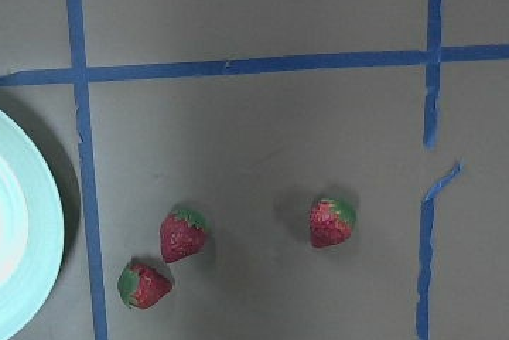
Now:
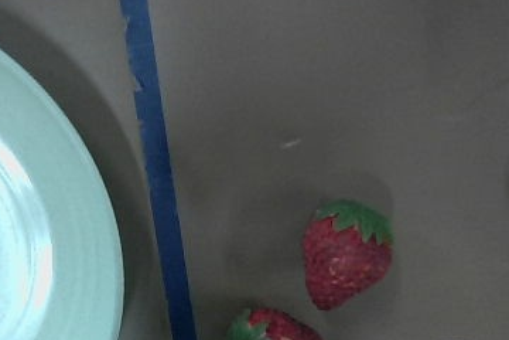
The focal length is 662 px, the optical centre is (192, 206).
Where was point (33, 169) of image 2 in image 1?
[20, 179]
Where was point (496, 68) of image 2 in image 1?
[266, 146]
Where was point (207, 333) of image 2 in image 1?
[109, 278]
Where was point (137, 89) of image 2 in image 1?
[80, 142]
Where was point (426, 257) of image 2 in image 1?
[230, 243]
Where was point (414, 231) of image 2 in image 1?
[224, 229]
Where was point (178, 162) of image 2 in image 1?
[99, 181]
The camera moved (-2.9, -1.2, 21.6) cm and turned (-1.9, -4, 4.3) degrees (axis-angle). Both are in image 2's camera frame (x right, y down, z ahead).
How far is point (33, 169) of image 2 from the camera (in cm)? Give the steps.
Same point in image 1: (20, 179)
Lens distortion: small
Corrected for the turn = (20, 179) rotated by (1.9, 4, -4.3) degrees = (66, 169)
Disparity in x = 66 - 33 = 33 px
Pixels from centre = 66 - 192 = -126 px
Depth = (focal length * move right - pixels from centre * move ahead) / disparity = (662 * (-2.9) - (-126) * 21.6) / 33 = (-1919.8 - (-2721.6)) / 33 = 801.8 / 33 = 24.3 cm
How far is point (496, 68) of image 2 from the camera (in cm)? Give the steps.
Same point in image 1: (266, 146)
Lens distortion: small
Corrected for the turn = (266, 146) rotated by (1.9, 4, -4.3) degrees = (308, 116)
Disparity in x = 308 - 496 = -188 px
Pixels from centre = 308 - 192 = 116 px
Depth = (focal length * move right - pixels from centre * move ahead) / disparity = (662 * (-2.9) - 116 * 21.6) / (-188) = (-1919.8 - 2505.6) / (-188) = -4425.4 / (-188) = 23.5 cm
